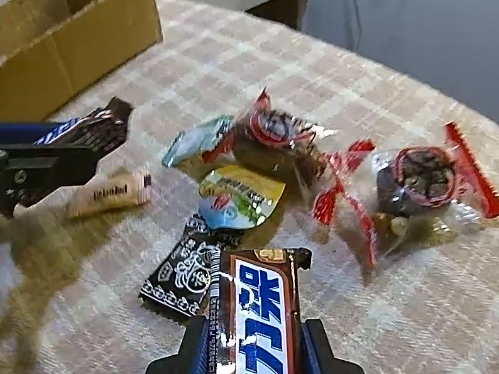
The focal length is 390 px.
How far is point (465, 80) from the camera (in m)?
0.572
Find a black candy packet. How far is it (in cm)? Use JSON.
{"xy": [176, 286], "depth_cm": 16.5}
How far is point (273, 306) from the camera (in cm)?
11.4
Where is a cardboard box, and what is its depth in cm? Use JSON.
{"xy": [65, 34], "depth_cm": 22.5}
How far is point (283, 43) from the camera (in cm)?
28.4
